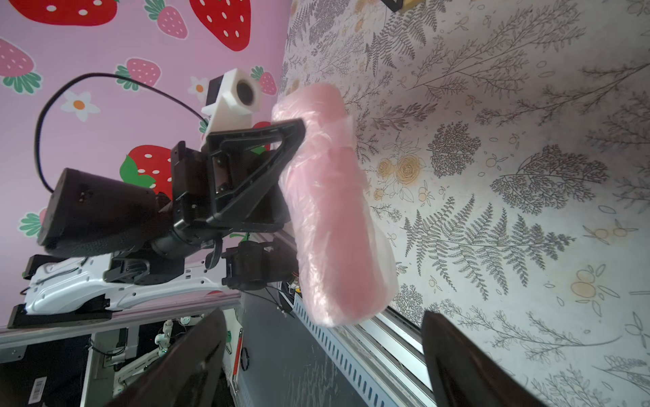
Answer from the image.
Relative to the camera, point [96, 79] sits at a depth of 52.6 cm.
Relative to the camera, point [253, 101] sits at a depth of 20.4 cm.
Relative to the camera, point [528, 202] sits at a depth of 21.6 cm.
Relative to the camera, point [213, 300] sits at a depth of 74.4 cm.
